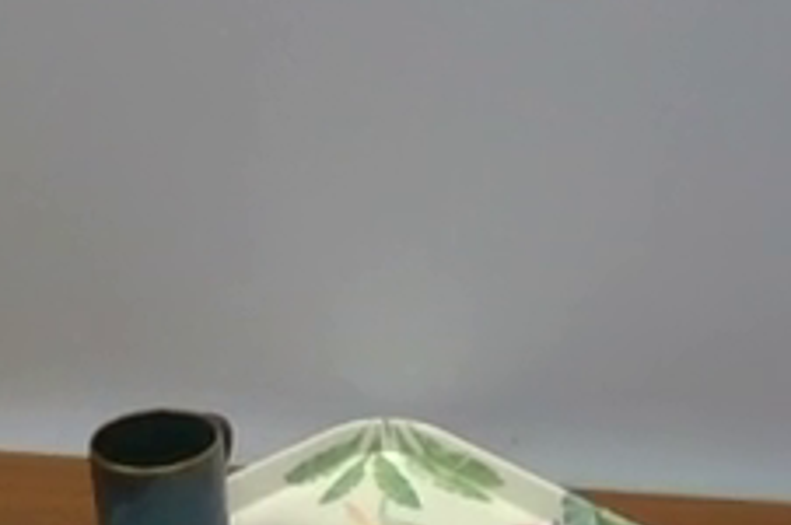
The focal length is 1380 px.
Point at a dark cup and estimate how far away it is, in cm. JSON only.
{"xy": [159, 460], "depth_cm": 68.1}
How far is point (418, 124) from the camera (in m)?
0.719
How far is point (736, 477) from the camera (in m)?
0.790
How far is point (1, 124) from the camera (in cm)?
75.6
